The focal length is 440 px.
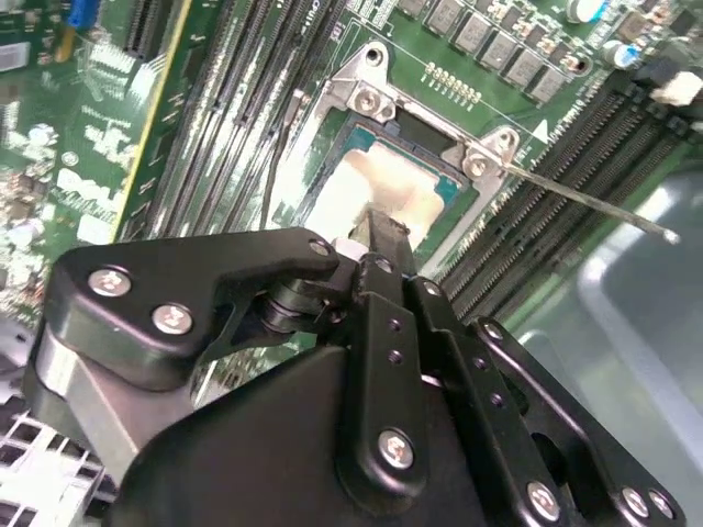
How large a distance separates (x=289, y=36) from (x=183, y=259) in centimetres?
9.5

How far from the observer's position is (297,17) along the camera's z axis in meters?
0.138

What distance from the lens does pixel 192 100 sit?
0.151 metres

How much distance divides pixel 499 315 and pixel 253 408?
0.159 m

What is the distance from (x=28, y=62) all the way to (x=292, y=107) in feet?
0.256

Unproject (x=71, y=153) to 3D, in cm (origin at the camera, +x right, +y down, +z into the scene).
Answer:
(-10.6, -4.1, 16.5)

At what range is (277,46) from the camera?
0.469 feet

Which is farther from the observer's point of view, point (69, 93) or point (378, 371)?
point (69, 93)

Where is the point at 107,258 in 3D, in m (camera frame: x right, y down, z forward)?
(-0.040, 0.000, 0.072)

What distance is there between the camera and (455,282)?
0.629ft

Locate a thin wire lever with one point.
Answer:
[594,203]

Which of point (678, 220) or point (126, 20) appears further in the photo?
point (678, 220)

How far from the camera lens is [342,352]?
0.278 feet

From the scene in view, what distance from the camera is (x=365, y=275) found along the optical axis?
0.112 metres

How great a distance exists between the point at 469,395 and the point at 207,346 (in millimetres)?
49

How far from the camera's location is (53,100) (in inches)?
6.07

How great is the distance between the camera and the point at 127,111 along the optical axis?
15.6 cm

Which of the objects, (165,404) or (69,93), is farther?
(69,93)
